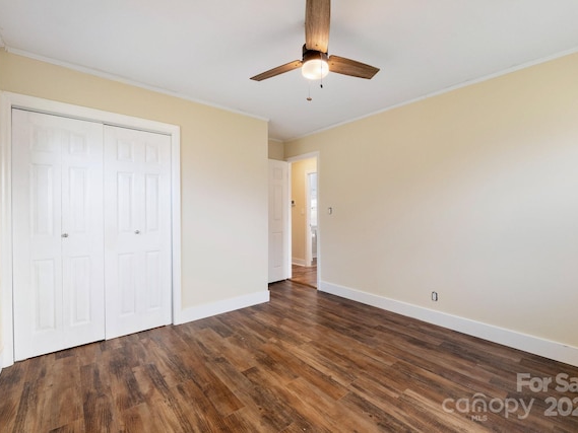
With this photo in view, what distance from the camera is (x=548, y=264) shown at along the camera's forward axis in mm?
2318

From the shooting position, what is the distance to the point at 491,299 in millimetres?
2637

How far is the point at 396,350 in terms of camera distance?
2.48 metres

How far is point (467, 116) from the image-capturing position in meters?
2.76

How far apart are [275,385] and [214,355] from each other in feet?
2.37

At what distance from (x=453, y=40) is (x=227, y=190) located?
2770 mm

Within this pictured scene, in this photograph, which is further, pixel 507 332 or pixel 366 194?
pixel 366 194

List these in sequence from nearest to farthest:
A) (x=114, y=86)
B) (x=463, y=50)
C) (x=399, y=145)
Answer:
(x=463, y=50) → (x=114, y=86) → (x=399, y=145)

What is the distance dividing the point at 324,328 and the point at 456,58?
294 centimetres

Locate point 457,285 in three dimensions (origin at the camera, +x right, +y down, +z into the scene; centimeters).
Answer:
(184, 75, 287)

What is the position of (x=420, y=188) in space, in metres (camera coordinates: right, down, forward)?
(1.58, -0.34, 3.17)

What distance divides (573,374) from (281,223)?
3966 mm

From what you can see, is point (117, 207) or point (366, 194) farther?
point (366, 194)

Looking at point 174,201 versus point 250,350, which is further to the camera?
point 174,201

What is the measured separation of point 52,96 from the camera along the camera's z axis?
8.06 feet

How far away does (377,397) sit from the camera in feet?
6.11

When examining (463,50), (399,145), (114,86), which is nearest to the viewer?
(463,50)

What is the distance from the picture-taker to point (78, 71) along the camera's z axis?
8.43ft

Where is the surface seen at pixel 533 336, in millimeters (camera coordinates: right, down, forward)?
(2243, 1097, 2380)

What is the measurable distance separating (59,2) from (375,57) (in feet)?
7.62

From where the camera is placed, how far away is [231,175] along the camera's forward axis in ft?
11.7

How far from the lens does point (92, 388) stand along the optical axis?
201cm

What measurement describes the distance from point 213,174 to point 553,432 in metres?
3.62
